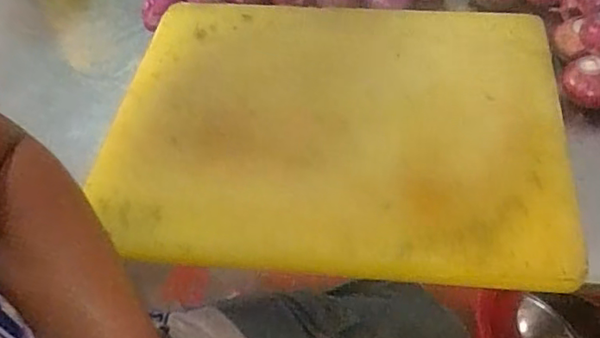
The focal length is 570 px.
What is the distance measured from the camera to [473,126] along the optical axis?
49.5 centimetres

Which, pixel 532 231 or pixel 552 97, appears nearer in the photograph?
pixel 532 231

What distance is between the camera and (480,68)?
20.96 inches

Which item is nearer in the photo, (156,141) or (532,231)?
(532,231)

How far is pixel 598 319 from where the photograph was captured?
0.89m

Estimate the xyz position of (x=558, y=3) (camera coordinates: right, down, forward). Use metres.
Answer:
(0.267, -0.170, 0.564)

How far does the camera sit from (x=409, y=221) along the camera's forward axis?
435 mm

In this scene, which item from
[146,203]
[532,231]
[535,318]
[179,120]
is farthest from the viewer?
[535,318]

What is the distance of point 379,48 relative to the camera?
55.3 cm

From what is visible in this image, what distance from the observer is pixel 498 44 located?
55.0 cm

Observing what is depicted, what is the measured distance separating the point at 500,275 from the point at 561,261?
4.5cm

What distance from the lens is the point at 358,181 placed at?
0.47 meters

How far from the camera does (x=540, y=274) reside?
403mm

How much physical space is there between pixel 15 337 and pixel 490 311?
85.2 centimetres

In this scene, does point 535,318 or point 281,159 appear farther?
point 535,318

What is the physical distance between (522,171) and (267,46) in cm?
27.4

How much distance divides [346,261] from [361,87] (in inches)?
6.91

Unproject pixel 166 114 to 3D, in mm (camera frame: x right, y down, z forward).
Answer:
(-122, -50, 535)

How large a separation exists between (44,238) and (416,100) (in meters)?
0.31

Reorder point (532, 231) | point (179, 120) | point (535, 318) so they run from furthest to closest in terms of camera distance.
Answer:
point (535, 318) > point (179, 120) > point (532, 231)

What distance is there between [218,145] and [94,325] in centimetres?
20.9

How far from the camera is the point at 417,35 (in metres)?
0.57

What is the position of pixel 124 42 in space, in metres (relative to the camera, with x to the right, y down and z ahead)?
(-0.236, -0.172, 0.790)
